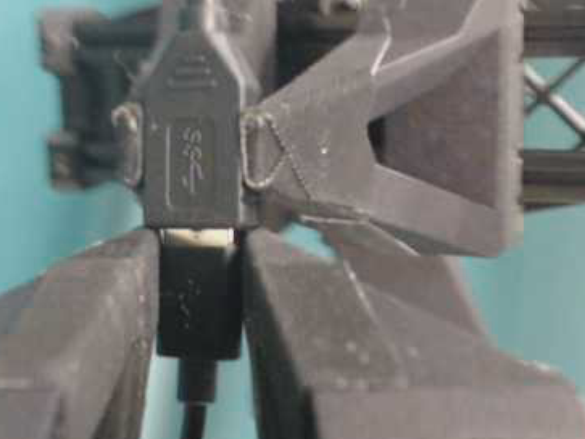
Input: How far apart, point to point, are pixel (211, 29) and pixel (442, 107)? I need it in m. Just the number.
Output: 0.046
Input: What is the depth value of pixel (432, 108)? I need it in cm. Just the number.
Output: 15.5
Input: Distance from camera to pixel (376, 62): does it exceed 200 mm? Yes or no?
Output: no
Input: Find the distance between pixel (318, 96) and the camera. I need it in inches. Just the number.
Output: 4.3
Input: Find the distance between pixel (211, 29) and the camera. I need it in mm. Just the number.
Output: 121
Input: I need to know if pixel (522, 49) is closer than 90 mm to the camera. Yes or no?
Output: no
